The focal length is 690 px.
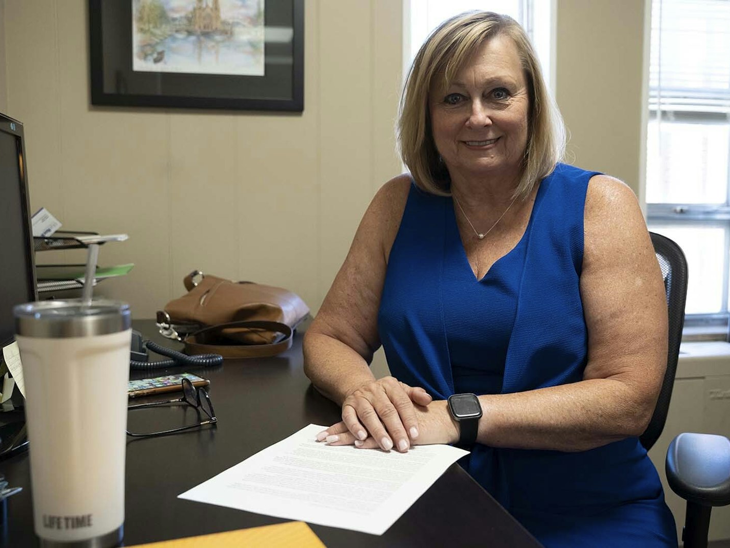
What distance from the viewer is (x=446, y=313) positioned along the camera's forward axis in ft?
4.16

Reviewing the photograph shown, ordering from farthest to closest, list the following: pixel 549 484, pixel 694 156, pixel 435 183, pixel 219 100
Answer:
1. pixel 694 156
2. pixel 219 100
3. pixel 435 183
4. pixel 549 484

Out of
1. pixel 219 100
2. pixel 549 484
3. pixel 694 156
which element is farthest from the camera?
pixel 694 156

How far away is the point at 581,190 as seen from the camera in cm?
132

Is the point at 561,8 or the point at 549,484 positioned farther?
the point at 561,8

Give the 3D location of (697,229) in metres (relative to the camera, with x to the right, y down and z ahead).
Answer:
(1.29, -0.17, 2.68)

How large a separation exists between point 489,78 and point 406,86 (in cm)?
22

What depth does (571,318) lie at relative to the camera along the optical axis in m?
1.21

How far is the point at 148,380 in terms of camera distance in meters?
1.21

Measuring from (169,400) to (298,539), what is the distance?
22.3 inches

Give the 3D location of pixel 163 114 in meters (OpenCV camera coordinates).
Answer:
(-0.62, -0.49, 2.13)

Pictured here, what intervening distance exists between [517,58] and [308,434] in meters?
0.85

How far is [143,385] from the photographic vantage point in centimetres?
116

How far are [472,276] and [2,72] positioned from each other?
1559 millimetres

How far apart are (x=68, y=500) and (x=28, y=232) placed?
0.84 m

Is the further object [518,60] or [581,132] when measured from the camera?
[581,132]

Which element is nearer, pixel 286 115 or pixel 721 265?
pixel 286 115

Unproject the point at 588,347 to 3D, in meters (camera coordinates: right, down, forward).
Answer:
(0.40, 0.13, 1.23)

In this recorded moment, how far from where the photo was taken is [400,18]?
2.22m

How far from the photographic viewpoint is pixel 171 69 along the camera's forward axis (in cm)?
210

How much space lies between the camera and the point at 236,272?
86.9 inches

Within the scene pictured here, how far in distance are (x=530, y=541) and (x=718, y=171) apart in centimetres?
248

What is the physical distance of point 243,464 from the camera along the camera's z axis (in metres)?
0.82
